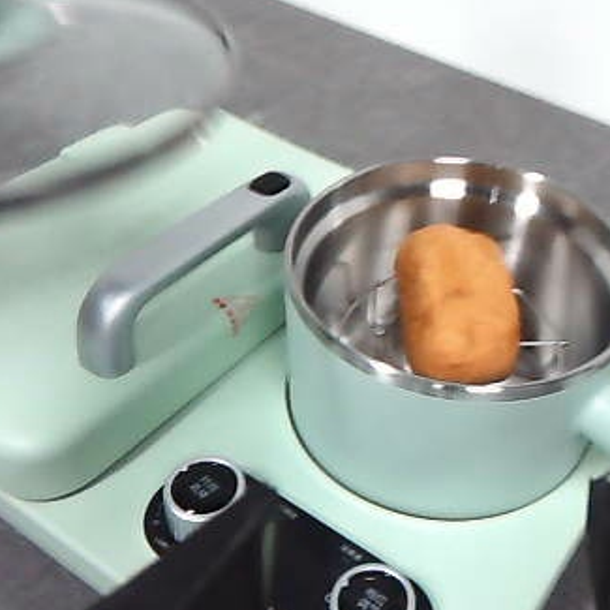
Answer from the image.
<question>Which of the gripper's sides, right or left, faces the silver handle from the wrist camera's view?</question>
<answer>Left</answer>
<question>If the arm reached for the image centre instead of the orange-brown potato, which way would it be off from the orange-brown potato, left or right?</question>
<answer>Left</answer>
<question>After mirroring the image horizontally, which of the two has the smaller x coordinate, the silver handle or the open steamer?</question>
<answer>The open steamer</answer>
